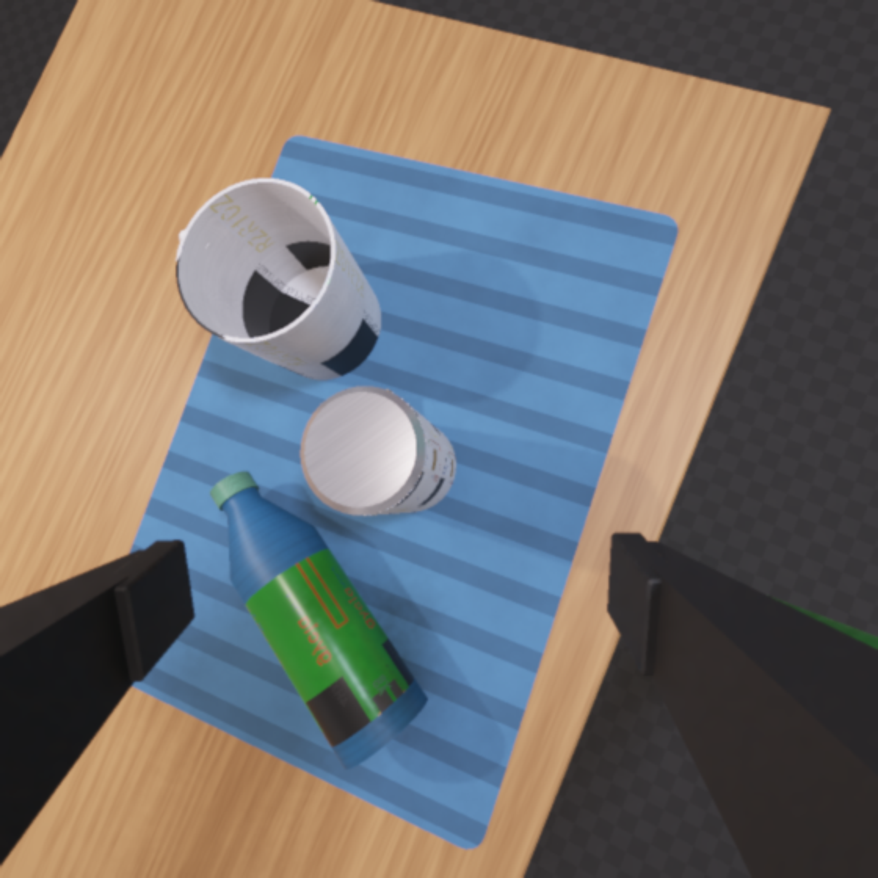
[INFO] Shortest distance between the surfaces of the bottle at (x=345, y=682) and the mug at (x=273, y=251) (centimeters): 7.7
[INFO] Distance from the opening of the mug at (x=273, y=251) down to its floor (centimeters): 10.2
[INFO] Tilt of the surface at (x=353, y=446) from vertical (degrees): 90
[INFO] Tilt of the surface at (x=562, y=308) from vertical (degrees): 90
